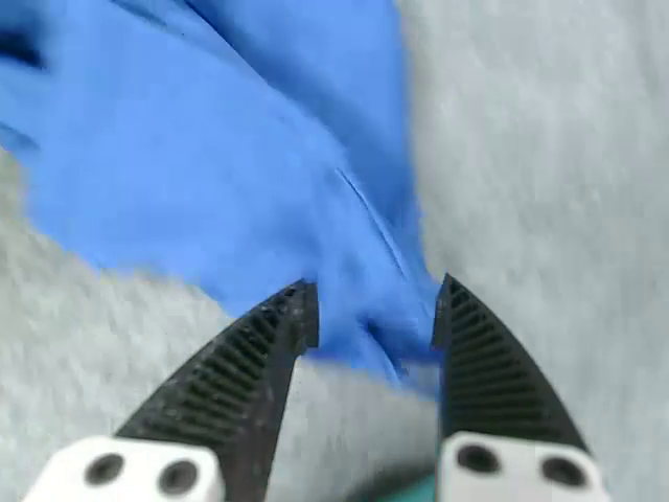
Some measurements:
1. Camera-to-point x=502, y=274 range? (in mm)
Around 237 millimeters.
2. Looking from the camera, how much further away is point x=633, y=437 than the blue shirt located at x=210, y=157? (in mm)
It's 55 millimeters farther away.
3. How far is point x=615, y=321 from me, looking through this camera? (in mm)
247 millimeters from the camera.
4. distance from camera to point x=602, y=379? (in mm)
About 257 millimeters.
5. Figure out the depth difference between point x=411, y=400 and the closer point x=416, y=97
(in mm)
Around 47 millimeters, I think.
